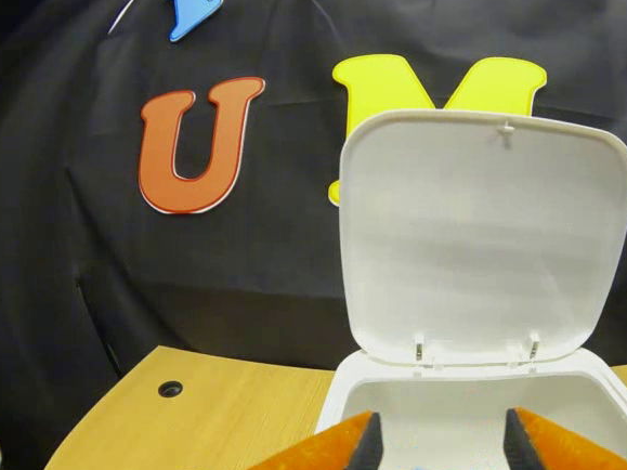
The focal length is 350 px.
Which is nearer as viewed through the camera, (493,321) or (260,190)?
(493,321)

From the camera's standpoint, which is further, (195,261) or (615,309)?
(195,261)

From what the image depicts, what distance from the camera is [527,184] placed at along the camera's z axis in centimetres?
17.2

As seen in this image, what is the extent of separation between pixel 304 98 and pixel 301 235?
0.875ft

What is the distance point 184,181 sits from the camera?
2.134 ft

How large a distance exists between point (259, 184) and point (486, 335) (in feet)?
1.60

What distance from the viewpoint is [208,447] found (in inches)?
15.83

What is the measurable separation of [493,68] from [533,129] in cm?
41.8

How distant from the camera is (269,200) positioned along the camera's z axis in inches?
23.61

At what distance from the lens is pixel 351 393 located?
21.3 centimetres

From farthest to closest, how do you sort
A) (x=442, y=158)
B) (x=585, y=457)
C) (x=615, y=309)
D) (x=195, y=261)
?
1. (x=195, y=261)
2. (x=615, y=309)
3. (x=442, y=158)
4. (x=585, y=457)

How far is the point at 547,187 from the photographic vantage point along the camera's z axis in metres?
0.17

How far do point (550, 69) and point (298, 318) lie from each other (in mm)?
659

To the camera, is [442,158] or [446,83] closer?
[442,158]

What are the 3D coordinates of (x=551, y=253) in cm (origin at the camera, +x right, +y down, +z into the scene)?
(14.6, 1.1, 17.7)

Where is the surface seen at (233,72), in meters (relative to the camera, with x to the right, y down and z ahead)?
(-0.187, -0.350, 0.598)

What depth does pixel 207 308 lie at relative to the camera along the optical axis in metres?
0.66

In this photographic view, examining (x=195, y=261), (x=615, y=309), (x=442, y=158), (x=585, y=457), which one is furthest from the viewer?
(x=195, y=261)

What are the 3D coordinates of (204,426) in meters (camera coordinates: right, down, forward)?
(-0.204, 0.312, 0.452)

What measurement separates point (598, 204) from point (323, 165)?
450 mm

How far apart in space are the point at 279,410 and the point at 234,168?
0.46 metres

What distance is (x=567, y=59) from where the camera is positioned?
41.6 centimetres

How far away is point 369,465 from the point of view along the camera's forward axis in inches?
4.16
